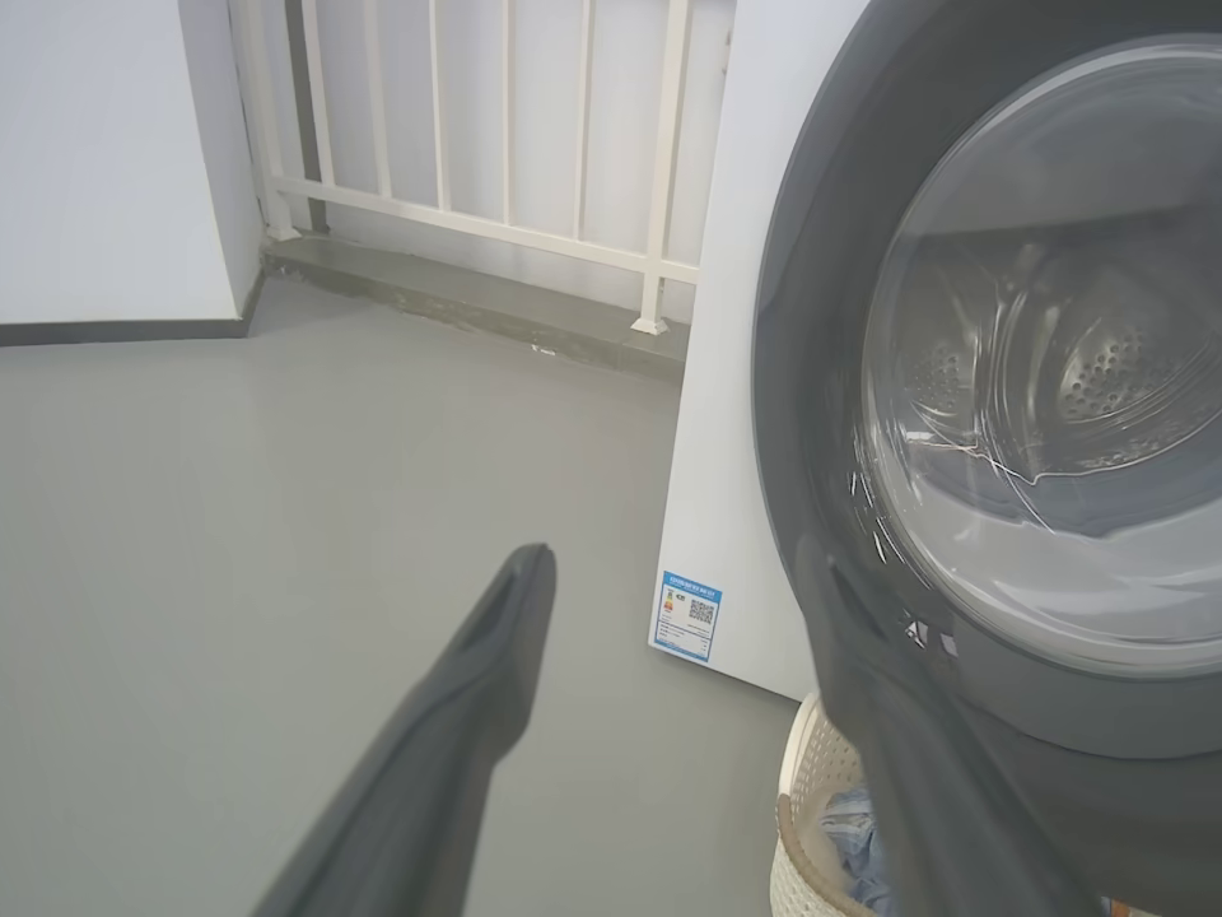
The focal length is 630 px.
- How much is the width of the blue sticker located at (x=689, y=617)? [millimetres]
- 67 millimetres
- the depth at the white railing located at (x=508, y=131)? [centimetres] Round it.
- 121 centimetres
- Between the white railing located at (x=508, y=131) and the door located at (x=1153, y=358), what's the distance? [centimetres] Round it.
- 116 centimetres
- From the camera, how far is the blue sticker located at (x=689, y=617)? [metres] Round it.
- 0.66 metres
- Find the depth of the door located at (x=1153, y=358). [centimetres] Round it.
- 45 centimetres
